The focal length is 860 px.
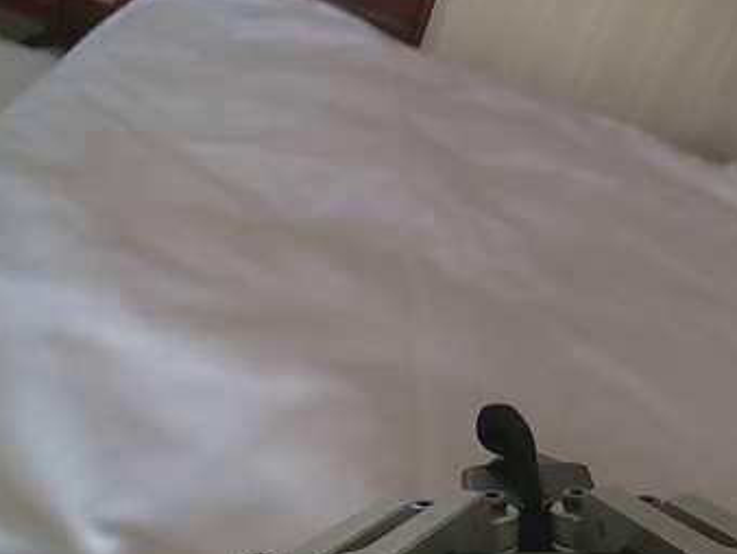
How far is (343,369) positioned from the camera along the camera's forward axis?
0.41m

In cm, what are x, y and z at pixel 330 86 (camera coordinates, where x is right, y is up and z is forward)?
(-3.7, 19.9, 91.0)

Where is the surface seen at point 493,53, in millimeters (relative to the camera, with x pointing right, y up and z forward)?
(497, 880, 3361)

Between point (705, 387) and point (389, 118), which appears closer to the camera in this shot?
point (705, 387)

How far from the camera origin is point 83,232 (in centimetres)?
46.5

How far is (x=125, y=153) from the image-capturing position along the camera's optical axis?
61.1 cm

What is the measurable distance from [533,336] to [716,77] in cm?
329.0

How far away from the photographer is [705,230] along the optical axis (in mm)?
924

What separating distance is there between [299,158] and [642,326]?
0.29 m

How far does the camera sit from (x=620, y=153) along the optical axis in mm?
1177

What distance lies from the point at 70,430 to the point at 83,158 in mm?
279

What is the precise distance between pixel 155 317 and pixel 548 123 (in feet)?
2.81

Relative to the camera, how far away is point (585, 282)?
64.6 cm

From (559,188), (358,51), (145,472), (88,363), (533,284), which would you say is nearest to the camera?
(145,472)

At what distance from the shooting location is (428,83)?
1.14m

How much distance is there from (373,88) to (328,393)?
2.106 ft

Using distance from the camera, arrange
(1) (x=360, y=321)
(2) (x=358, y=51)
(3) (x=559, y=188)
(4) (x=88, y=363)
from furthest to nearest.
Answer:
(2) (x=358, y=51), (3) (x=559, y=188), (1) (x=360, y=321), (4) (x=88, y=363)

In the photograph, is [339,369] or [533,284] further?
[533,284]

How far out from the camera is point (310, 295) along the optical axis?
47.2 cm

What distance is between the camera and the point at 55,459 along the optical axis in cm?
32.3

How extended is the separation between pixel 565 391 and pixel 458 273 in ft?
0.42

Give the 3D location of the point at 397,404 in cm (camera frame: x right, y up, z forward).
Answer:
(1.4, -5.9, 39.8)

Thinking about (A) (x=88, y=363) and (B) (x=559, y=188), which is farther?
(B) (x=559, y=188)
